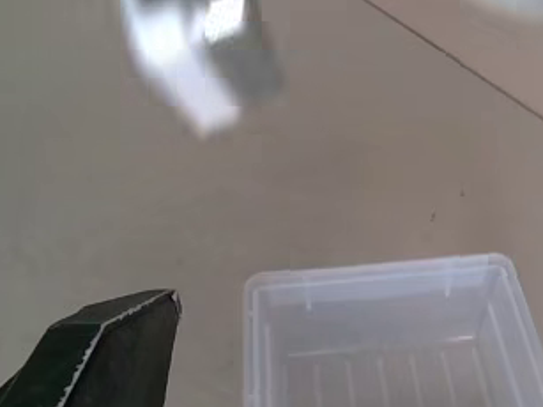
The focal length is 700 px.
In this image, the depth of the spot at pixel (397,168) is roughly 35.7 cm.
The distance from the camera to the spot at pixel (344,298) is 27.1 cm.
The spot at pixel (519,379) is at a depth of 25.0 cm.
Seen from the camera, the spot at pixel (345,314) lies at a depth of 27.6 cm.
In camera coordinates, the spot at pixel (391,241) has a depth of 32.4 cm.
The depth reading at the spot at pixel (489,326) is 27.5 cm.
